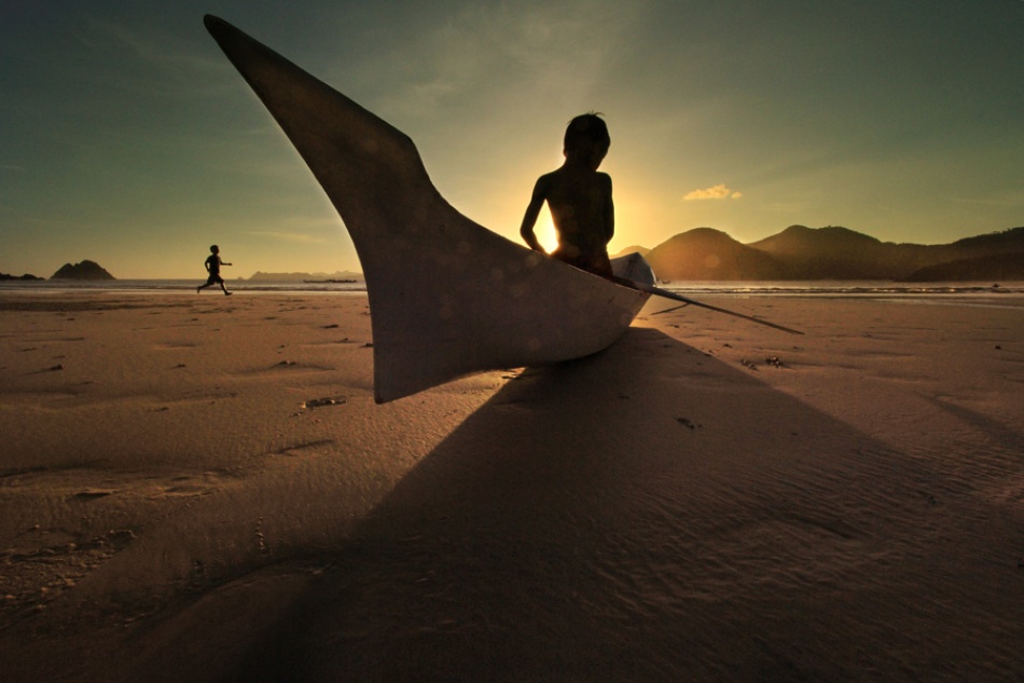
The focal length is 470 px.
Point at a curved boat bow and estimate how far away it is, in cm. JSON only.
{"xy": [431, 246], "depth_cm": 116.7}
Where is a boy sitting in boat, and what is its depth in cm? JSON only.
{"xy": [578, 200], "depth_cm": 202.8}
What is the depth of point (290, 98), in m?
0.988
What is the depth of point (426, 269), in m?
1.183
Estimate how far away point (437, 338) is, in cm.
123.1
